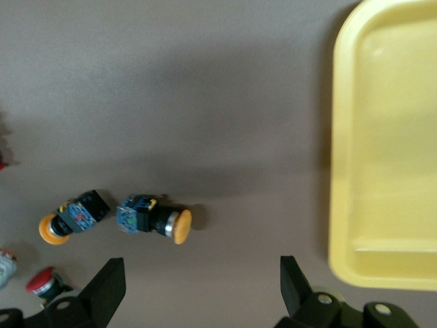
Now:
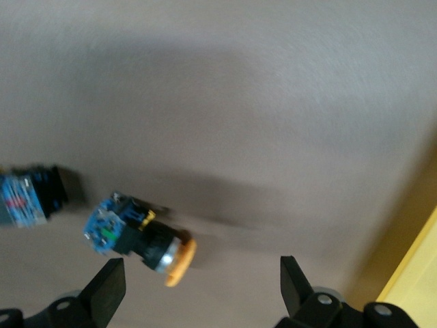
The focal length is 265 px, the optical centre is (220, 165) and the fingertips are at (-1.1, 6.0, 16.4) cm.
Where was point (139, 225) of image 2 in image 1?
[147, 210]
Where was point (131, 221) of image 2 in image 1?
[140, 209]
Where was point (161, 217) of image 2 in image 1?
[163, 201]
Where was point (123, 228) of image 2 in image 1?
[136, 214]
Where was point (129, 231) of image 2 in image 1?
[140, 215]
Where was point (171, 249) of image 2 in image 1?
[169, 219]
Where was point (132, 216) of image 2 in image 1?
[141, 206]
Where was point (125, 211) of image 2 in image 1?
[137, 204]
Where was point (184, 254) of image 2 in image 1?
[178, 220]
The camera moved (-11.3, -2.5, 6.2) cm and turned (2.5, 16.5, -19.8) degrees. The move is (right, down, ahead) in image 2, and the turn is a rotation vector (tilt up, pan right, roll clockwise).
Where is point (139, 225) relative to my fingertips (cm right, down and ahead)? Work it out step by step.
Same point in image 1: (147, 210)
Lens distortion: small
Without the rotation = (147, 210) rotated by (-2.5, -16.5, 19.8) degrees = (40, 183)
Shift in x = 40 - 139 = -99 px
Pixels from centre = 40 - 220 = -180 px
Depth = (focal length · move right - pixels from centre · move ahead) / shift = (265 · (-11.3) - (-180) · 6.2) / (-99) = (-2994.5 - (-1116)) / (-99) = -1878.5 / (-99) = 19.0 cm
Right of the camera = (x - centre x) · depth / focal length = (139 - 220) · 19.0 / 265 = -5.8 cm
Down from the camera = (y - centre y) · depth / focal length = (225 - 165) · 19.0 / 265 = 4.3 cm
From the fingertips = (right, down, depth) - fingertips = (-5.8, 4.3, 19.0) - (-1.1, 6.0, 16.4) = (-4.7, -1.7, 2.6) cm
Between the fingers? no
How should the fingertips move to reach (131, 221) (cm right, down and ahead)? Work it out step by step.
Same point in image 1: (140, 209)
Lens distortion: small
Without the rotation = (140, 209) rotated by (-2.5, -16.5, 19.8) degrees = (32, 179)
Shift in x = 32 - 131 = -99 px
Pixels from centre = 32 - 220 = -188 px
Depth = (focal length · move right - pixels from centre · move ahead) / shift = (265 · (-11.3) - (-188) · 6.2) / (-99) = (-2994.5 - (-1165.6)) / (-99) = -1828.9 / (-99) = 18.5 cm
Right of the camera = (x - centre x) · depth / focal length = (131 - 220) · 18.5 / 265 = -6.2 cm
Down from the camera = (y - centre y) · depth / focal length = (221 - 165) · 18.5 / 265 = 3.9 cm
From the fingertips = (right, down, depth) - fingertips = (-6.2, 3.9, 18.5) - (-1.1, 6.0, 16.4) = (-5.1, -2.1, 2.1) cm
Between the fingers? no
